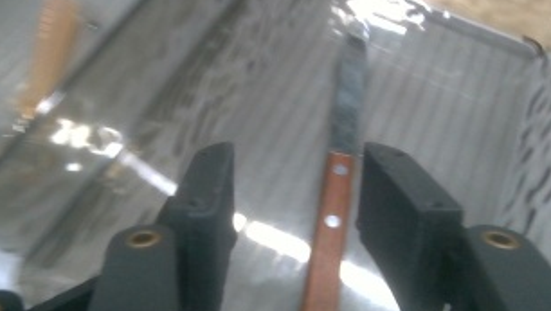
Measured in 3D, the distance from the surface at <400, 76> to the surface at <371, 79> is 1.8 cm.
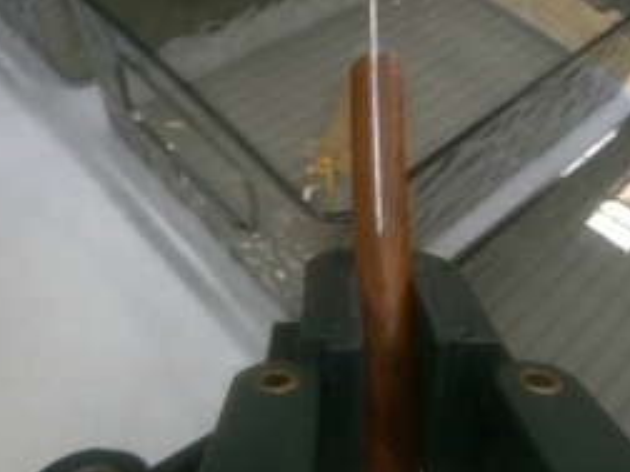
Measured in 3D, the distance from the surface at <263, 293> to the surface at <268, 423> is 16.4 cm.
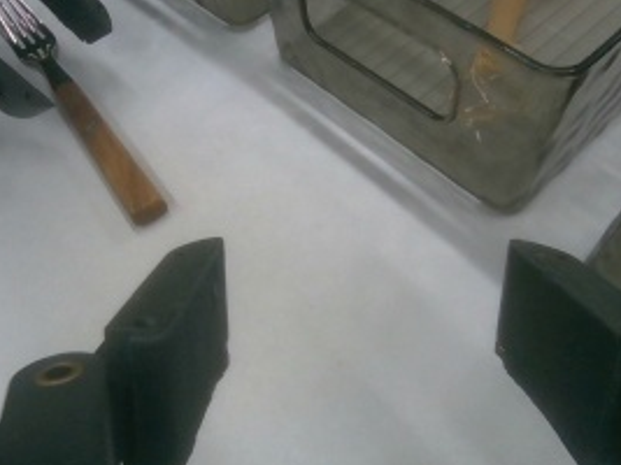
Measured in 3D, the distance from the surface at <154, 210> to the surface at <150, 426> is 16.3 cm.
